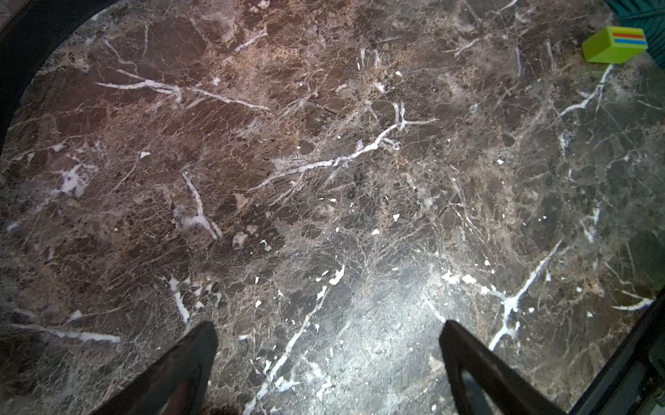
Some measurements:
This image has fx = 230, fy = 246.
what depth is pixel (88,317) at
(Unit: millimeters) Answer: 201
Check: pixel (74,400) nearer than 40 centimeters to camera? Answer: yes
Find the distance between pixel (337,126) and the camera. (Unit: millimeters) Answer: 262
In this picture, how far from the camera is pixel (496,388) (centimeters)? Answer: 6.6
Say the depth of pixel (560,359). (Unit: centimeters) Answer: 25.1
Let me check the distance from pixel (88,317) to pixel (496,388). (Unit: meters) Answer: 0.291
